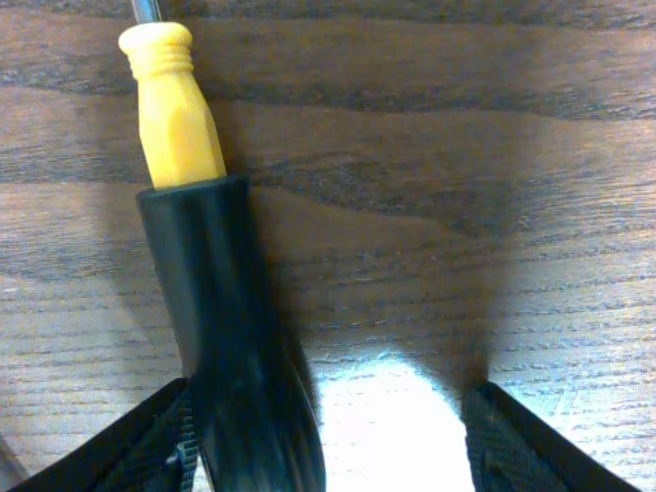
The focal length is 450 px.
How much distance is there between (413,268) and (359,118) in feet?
0.101

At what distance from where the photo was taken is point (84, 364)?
97 millimetres

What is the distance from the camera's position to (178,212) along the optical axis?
70 mm

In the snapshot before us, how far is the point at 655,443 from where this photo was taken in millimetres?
98

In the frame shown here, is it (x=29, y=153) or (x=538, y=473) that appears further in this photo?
(x=29, y=153)

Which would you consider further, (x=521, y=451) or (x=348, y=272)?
(x=348, y=272)

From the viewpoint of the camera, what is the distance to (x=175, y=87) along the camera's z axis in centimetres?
6.8

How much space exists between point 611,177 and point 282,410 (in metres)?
0.074

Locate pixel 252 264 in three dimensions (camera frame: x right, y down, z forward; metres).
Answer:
(-0.013, 0.003, 0.075)

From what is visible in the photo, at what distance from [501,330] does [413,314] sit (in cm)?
1.9

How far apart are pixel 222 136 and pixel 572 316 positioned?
78 mm

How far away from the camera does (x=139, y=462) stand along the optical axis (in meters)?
0.068

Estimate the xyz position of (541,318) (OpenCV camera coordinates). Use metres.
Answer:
(0.044, 0.015, 0.090)

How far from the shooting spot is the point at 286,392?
81 mm

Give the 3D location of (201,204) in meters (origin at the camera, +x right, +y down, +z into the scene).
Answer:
(-0.020, -0.007, 0.070)

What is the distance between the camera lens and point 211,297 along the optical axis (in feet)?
0.239

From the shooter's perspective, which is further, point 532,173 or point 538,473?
point 532,173

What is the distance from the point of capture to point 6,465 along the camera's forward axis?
0.106m

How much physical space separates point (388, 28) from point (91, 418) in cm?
10.3

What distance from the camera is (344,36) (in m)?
0.077

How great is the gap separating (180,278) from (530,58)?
0.232 ft
